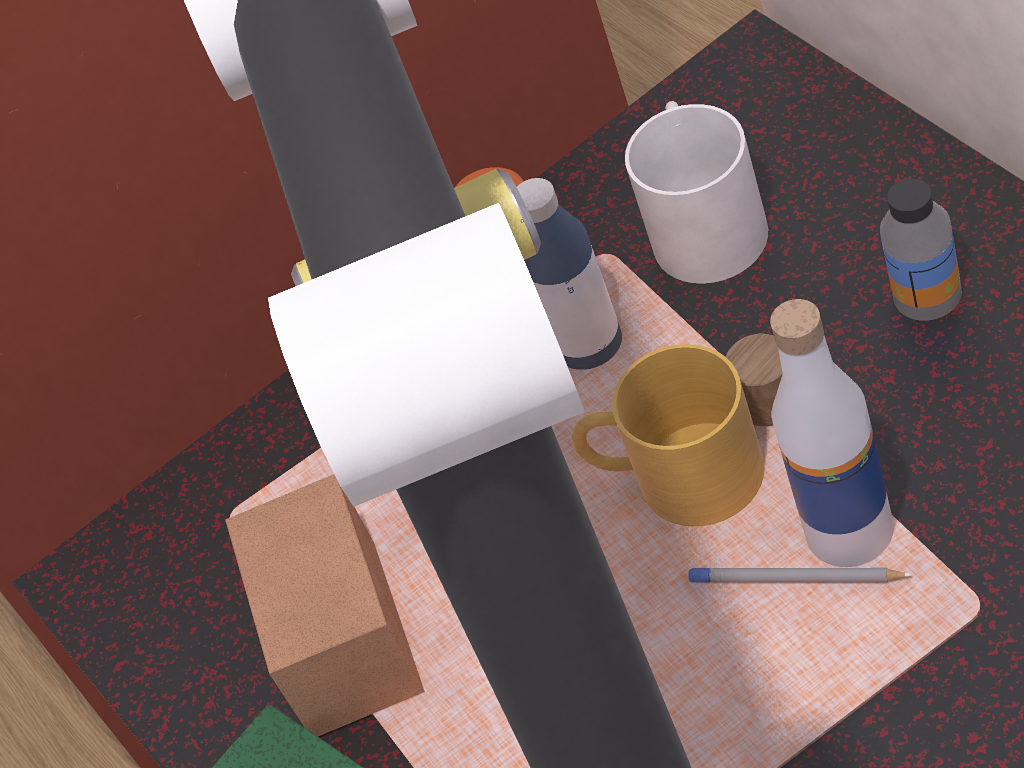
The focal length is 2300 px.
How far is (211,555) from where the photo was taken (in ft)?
5.566

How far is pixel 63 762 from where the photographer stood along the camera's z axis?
2613mm

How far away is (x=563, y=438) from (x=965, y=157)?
37.8 centimetres

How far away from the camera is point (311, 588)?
1.537 m

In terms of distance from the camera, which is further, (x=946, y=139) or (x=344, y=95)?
(x=946, y=139)

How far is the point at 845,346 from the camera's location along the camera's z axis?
166.4 cm

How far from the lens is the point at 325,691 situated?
1537 mm

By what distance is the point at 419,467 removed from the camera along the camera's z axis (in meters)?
0.876

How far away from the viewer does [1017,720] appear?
144.9cm

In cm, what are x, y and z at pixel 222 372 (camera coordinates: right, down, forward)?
(-27.2, -1.1, 216.4)

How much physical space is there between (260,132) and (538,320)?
1.218 metres

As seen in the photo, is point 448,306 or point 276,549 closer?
point 448,306

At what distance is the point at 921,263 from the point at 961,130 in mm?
210

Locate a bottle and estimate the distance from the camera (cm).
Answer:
[920,252], 160.1 cm

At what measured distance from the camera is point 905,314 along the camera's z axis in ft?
5.463

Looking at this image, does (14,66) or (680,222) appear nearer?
(680,222)

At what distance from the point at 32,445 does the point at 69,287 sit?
0.536 feet

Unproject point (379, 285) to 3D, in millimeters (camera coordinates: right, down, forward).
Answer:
(-50, -37, 865)
